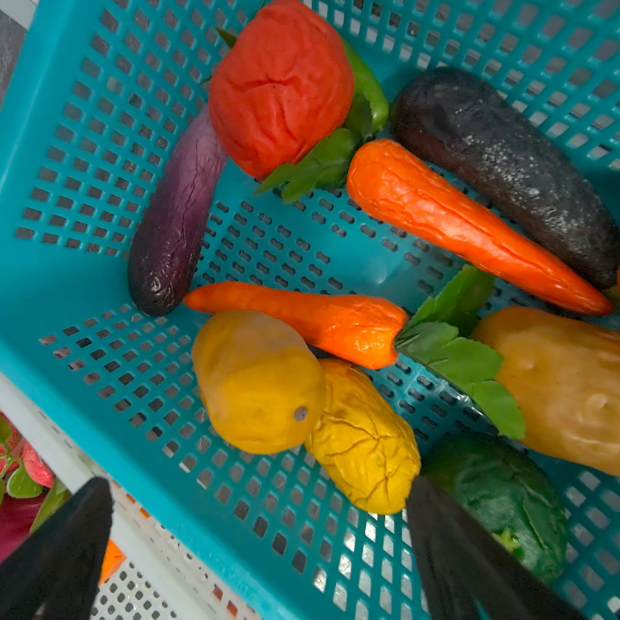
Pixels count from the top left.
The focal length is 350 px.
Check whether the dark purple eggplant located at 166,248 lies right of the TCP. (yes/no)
no
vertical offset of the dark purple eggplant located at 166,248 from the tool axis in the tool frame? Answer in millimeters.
up: 19
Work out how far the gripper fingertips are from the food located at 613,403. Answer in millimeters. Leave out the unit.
155
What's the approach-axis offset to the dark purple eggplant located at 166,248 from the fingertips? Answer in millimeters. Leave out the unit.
138
